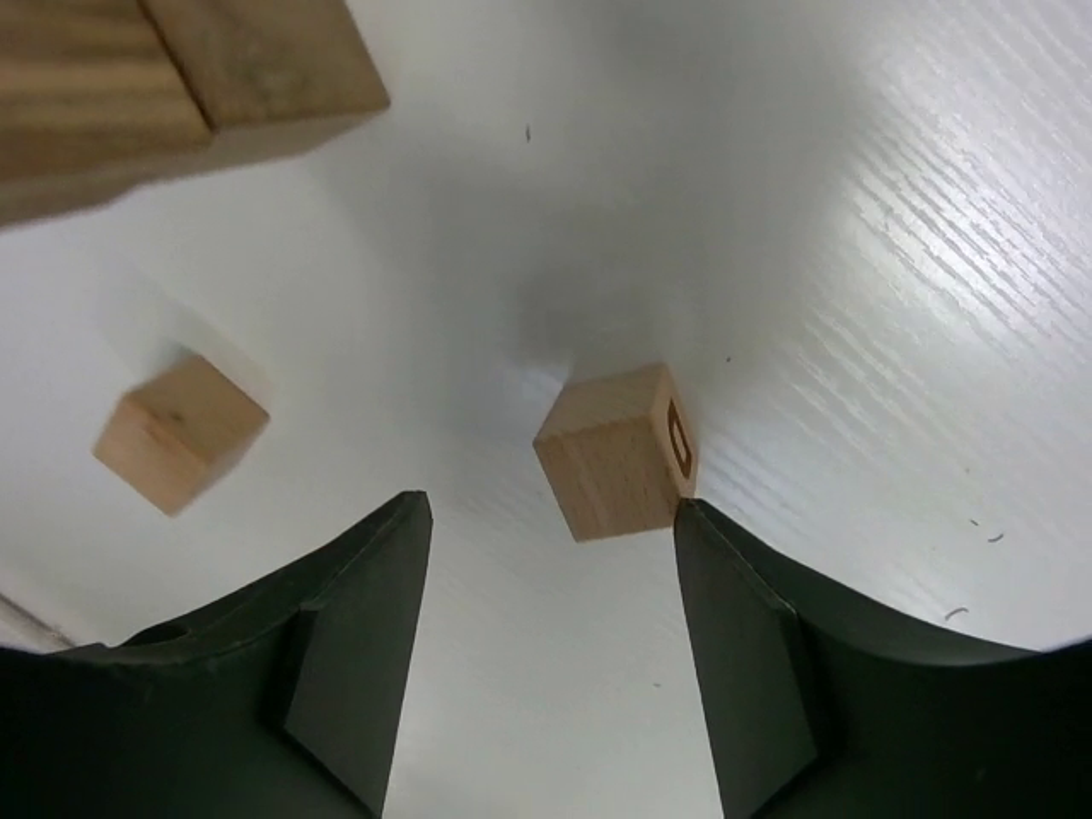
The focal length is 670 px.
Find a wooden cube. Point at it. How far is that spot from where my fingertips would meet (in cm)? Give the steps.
Where the fingertips would meet: at (545, 515), depth ≈ 14.9 cm
Wooden cube: at (616, 444), depth ≈ 14.9 cm
Forward = object depth - fingertip depth = 14.9 - 14.9 = 0.0 cm
Right of the fingertips ≈ 1.6 cm
Down from the fingertips ≈ -1.6 cm
Total distance = √(forward² + right² + down²) = √(0.0² + 1.6² + (-1.6)²) = 2.3 cm
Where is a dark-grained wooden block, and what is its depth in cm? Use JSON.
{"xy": [282, 75], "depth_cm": 12.2}
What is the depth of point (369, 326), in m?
0.185
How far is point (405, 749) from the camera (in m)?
0.273
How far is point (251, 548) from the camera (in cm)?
24.0
